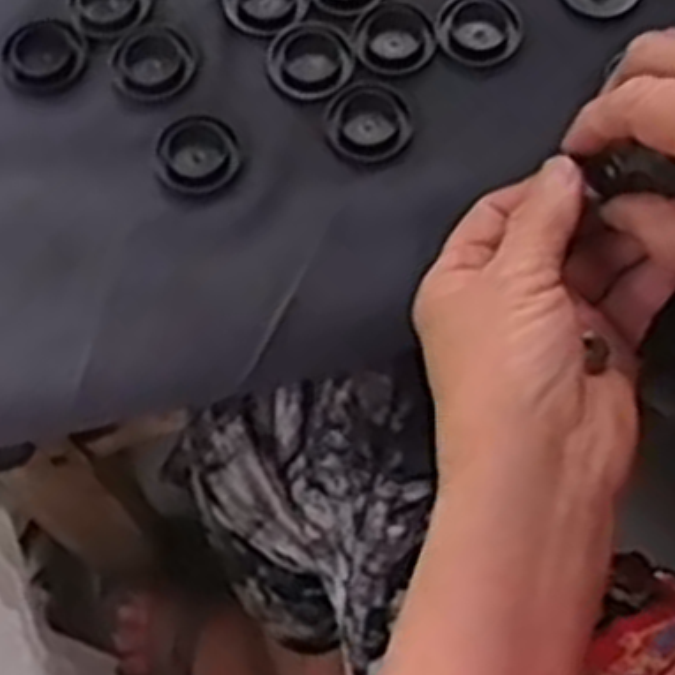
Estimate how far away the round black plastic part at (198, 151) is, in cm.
50.8
